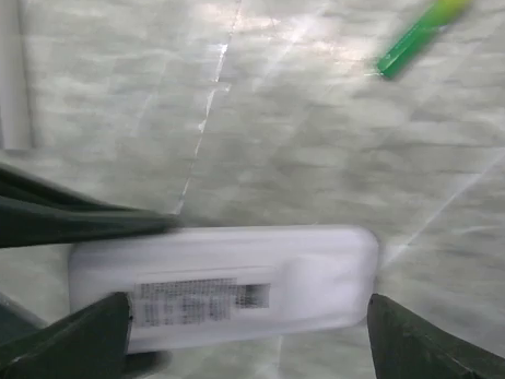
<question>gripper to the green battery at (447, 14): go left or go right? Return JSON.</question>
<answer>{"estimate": "right"}</answer>
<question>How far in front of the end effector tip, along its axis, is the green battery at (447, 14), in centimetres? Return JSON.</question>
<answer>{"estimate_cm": 10.4}</answer>
